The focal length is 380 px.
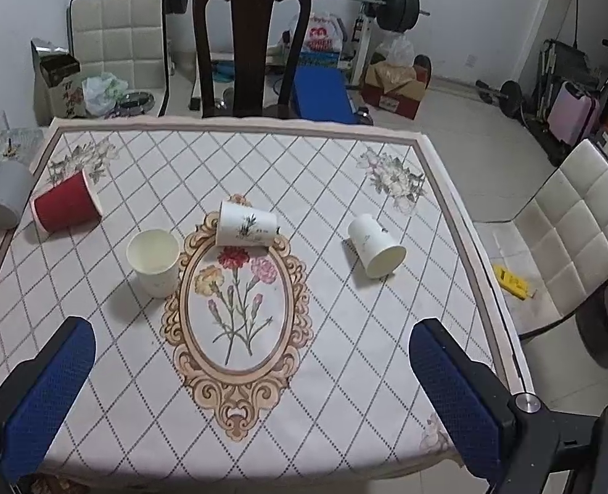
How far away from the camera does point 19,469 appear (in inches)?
2.34

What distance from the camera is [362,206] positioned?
72.8cm

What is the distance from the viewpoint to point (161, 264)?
0.506 meters

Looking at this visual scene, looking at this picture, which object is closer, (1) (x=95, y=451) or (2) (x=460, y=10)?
(1) (x=95, y=451)

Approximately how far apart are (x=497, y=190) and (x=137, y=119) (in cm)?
202.3

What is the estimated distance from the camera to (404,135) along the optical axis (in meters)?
0.904

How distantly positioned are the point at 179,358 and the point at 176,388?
0.045m

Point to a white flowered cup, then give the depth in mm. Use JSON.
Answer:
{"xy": [245, 223], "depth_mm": 578}

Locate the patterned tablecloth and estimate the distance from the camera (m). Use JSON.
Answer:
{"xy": [106, 348], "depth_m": 0.474}

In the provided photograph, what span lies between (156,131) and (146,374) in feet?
1.764

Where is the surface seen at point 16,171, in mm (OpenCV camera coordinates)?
(-523, -129, 540)

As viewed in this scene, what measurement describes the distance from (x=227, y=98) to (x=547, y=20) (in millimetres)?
2685

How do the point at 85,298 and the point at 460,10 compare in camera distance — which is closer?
the point at 85,298

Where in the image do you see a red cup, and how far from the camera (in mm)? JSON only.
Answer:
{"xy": [66, 201], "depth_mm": 531}

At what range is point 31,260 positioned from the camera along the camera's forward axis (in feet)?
1.716

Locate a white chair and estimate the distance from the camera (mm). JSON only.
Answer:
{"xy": [575, 237], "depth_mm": 977}

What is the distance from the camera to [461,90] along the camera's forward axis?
2.781m

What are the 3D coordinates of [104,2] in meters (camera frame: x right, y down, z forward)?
(-0.762, -0.962, 1.115)

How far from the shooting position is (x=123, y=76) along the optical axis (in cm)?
133.1

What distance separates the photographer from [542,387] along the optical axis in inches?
50.24

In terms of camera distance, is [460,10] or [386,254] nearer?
[386,254]

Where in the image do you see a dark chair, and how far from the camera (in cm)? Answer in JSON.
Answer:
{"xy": [251, 40], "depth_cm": 124.0}
